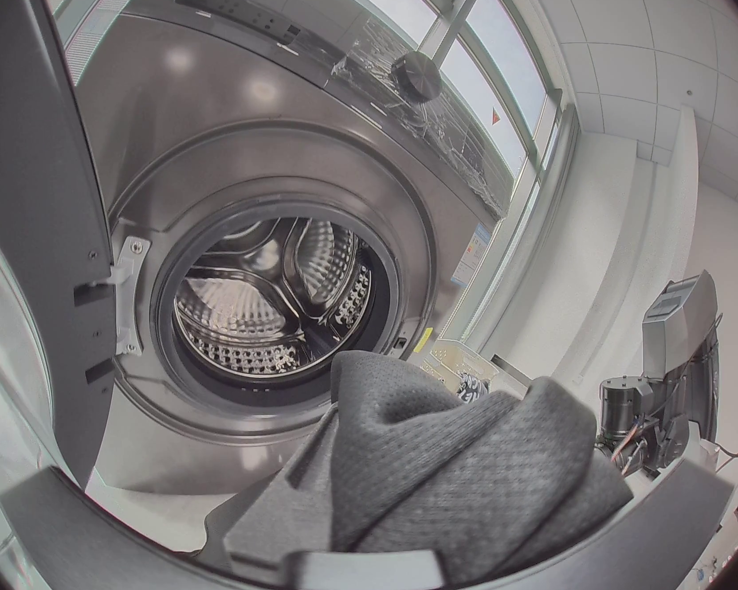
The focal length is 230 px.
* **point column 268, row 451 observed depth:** 350 millimetres
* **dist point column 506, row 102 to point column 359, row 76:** 1883 millimetres
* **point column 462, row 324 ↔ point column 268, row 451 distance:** 1997 millimetres
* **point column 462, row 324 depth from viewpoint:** 2051 millimetres
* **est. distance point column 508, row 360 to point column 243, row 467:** 2346 millimetres
